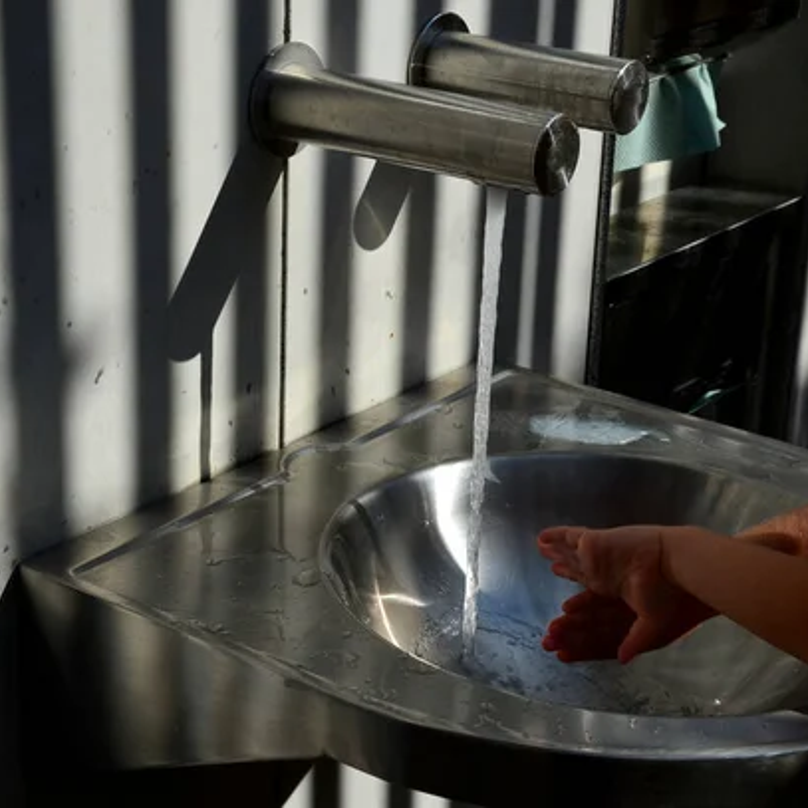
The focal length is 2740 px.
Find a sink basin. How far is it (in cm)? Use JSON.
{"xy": [525, 592], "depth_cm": 198.8}
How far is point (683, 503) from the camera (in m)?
1.974
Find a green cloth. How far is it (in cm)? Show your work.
Position in the image: (673, 120)
Edges: (624, 169), (715, 66)
Apparent size = √((715 − 624)² + (169 − 66)²) = 137 px
Real size ≈ 12.6 cm
Distance from the camera = focal length × real size / apparent size = 2740 × 12.6 / 137 = 252.0 cm
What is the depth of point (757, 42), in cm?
259.9
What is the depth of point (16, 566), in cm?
177.0
